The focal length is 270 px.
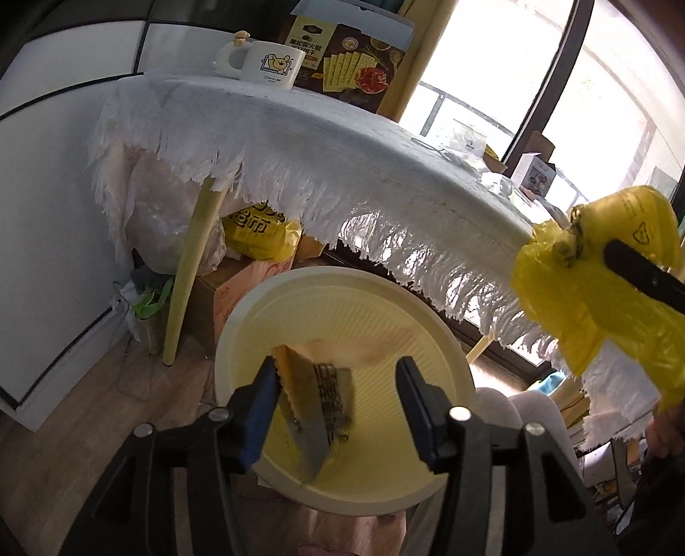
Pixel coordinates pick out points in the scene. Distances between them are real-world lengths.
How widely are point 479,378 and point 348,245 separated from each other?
3.840 ft

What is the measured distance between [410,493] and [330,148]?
0.943 feet

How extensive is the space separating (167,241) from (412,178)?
491mm

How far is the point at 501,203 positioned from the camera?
10.76 inches

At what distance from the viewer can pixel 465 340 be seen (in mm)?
1270

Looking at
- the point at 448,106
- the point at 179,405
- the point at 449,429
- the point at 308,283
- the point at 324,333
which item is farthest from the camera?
the point at 448,106

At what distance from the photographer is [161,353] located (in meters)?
0.644

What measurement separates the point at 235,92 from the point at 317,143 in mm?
115

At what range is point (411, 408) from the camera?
3.52 inches

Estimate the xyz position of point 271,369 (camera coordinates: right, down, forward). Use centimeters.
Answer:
(-3.0, 3.9, 10.6)

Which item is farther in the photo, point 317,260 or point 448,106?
point 448,106

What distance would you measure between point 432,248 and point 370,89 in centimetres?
59.6

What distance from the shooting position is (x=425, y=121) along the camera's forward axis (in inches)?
78.65

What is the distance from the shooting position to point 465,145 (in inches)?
16.02

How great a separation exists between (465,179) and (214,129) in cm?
28.5

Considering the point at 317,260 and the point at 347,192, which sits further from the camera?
the point at 317,260

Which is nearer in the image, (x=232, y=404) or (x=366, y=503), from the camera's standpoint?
(x=232, y=404)

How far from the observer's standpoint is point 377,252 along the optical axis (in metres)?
0.261

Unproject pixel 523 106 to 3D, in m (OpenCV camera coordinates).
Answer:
(1.604, -1.546, 1.592)

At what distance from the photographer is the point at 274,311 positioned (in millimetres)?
238

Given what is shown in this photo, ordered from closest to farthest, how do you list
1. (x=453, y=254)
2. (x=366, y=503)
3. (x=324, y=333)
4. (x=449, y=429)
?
(x=449, y=429) → (x=366, y=503) → (x=453, y=254) → (x=324, y=333)

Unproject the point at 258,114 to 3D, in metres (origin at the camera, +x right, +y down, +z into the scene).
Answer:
(-0.082, -0.163, 0.220)

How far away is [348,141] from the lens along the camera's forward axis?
0.215 metres
